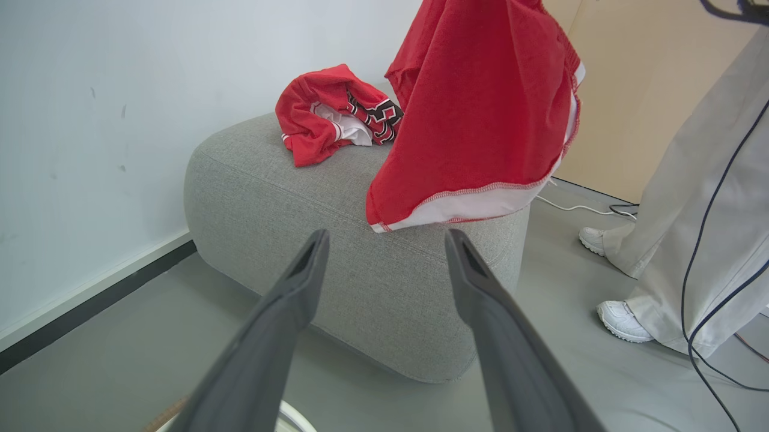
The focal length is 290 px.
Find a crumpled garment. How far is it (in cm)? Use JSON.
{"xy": [313, 113], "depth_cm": 41.8}
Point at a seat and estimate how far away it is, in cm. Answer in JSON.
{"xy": [288, 198], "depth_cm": 39.6}
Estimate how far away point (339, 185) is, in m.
0.399
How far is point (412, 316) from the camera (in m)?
0.366
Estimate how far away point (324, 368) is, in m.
0.523
